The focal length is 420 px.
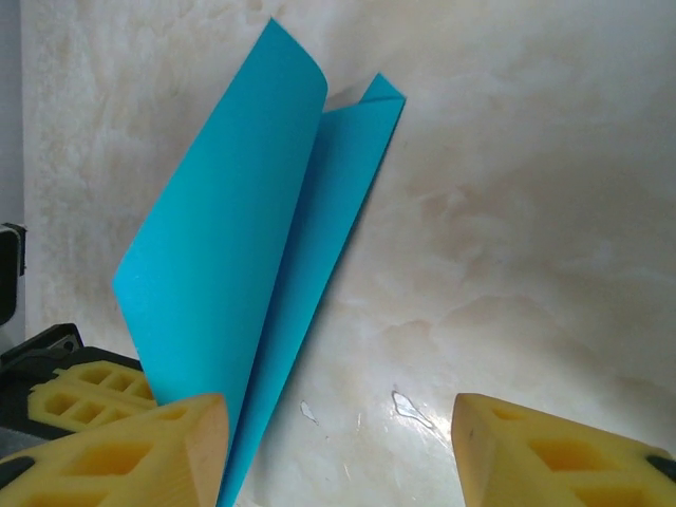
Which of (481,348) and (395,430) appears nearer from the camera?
(481,348)

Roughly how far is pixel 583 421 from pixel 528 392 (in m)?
0.014

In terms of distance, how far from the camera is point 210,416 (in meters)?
0.082

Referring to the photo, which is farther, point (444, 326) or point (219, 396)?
point (444, 326)

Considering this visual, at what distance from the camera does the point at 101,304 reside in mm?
360

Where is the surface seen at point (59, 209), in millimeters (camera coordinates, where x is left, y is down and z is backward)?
(305, -53, -450)

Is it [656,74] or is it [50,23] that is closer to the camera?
[656,74]

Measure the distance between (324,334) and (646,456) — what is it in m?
0.115

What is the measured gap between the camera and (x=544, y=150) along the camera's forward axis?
0.352 ft

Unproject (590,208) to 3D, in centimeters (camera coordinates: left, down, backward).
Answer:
(-6.1, -1.2, -10.0)

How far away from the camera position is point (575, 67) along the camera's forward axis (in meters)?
0.102

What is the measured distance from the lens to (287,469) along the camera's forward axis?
0.185 metres

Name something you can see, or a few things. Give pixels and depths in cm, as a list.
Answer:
- paper (238,263): 13.6 cm

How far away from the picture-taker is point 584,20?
0.100m

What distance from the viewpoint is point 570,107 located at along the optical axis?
103 millimetres

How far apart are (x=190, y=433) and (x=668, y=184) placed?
0.110 meters

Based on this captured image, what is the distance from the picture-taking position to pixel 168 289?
0.132m

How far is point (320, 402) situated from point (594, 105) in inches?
5.40
